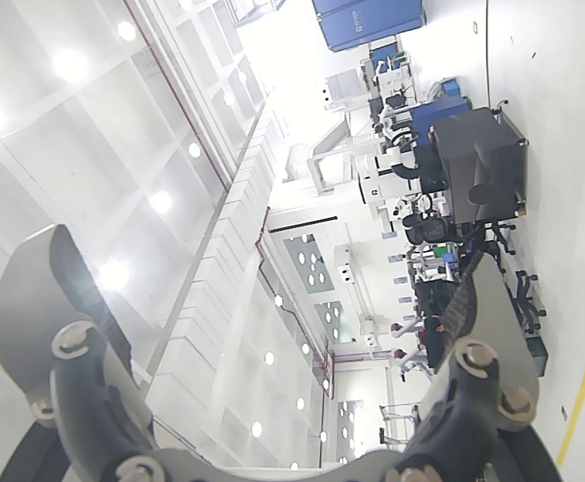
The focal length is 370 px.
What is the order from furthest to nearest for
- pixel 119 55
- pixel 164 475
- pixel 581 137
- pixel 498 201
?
pixel 119 55, pixel 498 201, pixel 581 137, pixel 164 475

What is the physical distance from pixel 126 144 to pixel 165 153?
0.818 m

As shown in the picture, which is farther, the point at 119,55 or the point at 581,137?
the point at 119,55

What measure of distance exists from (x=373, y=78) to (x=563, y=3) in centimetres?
511.2

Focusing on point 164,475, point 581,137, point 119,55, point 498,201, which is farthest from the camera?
point 119,55

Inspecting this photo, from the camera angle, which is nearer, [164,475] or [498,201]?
[164,475]

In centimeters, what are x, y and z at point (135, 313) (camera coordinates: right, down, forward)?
(-206.7, 95.2, 480.6)

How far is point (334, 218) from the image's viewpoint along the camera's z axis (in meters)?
6.530

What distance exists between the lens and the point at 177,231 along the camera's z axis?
5.734 m

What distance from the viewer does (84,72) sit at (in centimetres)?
442.3

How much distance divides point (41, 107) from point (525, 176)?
183.01 inches

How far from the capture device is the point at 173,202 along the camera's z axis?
572.5 centimetres

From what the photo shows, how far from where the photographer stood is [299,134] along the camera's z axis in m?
7.511

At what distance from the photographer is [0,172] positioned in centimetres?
330.7

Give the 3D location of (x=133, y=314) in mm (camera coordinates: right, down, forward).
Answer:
(-2091, 970, 4790)

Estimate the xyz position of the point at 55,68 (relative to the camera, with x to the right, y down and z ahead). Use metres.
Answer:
(-2.744, -1.998, 4.074)

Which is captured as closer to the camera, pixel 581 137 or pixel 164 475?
pixel 164 475

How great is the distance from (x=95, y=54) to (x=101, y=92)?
602mm

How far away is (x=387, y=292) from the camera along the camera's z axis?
7105 millimetres

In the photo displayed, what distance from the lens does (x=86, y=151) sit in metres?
4.313

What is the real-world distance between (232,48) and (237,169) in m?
2.561

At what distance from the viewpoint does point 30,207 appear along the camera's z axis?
362.0 centimetres

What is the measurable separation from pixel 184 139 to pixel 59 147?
2387 millimetres
